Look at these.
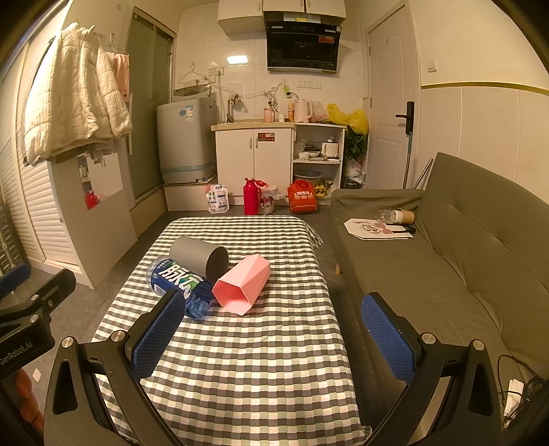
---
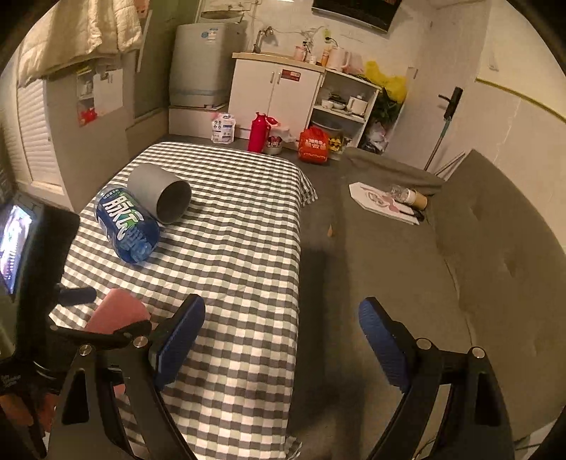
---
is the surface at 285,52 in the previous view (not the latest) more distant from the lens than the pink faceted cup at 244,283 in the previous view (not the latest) yes
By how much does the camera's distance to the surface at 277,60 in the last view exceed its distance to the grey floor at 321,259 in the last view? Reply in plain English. It's 318 millimeters farther away.
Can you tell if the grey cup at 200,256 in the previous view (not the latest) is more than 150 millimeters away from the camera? yes
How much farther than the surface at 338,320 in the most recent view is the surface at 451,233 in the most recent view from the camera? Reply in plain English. The surface at 451,233 in the most recent view is 200 millimeters farther back.
